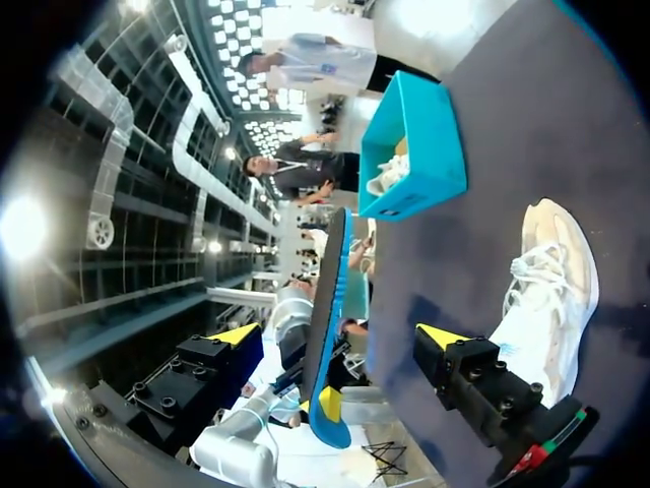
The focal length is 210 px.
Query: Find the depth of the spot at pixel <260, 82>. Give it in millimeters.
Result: 4264 mm
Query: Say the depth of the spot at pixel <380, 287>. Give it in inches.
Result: 32.9 in
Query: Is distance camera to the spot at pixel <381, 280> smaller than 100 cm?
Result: Yes
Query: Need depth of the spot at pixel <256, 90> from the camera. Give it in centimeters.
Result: 455.3 cm
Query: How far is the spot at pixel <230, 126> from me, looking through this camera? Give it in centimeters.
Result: 558.1 cm
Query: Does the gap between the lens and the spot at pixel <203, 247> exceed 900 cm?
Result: No
